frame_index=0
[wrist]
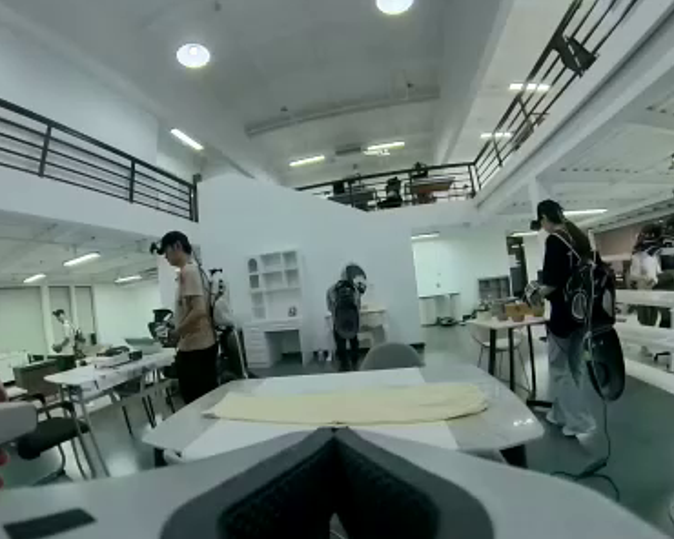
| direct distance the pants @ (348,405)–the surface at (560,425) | 1.80 m |
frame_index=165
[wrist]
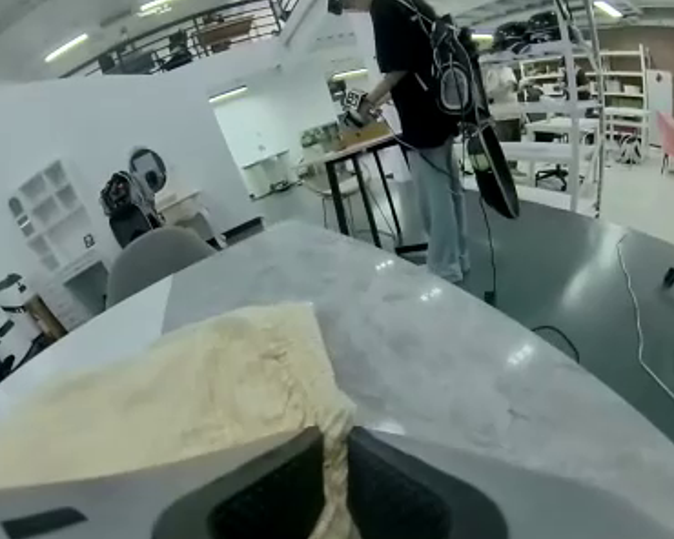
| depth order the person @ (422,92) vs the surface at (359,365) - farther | the person @ (422,92) |
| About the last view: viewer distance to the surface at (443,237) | 1.29 m |
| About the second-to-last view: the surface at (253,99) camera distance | 6.48 m |
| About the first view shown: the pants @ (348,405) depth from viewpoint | 0.86 m |
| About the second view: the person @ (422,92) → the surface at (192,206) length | 2.90 m |
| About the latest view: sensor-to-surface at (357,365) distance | 0.17 m |
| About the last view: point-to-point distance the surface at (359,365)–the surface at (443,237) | 1.25 m |
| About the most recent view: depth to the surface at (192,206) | 3.04 m |
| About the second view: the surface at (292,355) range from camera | 0.16 m |
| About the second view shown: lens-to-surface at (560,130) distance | 2.21 m |
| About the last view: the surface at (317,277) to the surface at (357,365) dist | 0.13 m |
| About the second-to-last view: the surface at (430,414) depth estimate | 0.71 m |
